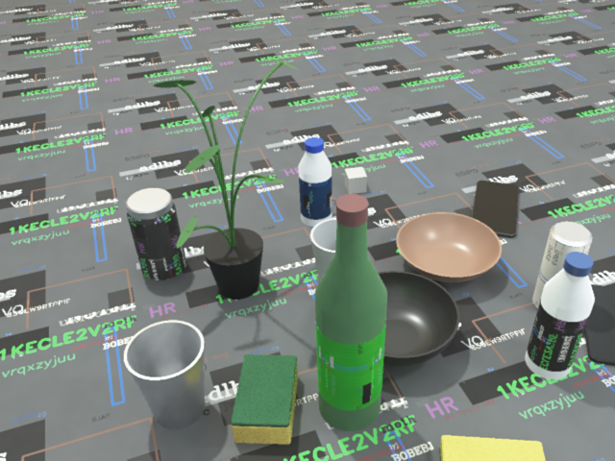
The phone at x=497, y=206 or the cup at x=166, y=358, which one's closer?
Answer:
It looks like the cup is nearer.
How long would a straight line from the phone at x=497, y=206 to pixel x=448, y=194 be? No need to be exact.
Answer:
Around 94 millimetres, point to point.
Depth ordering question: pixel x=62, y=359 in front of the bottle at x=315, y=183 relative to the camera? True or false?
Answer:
true
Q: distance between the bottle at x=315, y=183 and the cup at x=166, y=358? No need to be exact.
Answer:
381 millimetres or so.
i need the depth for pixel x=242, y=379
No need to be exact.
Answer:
About 731 millimetres.
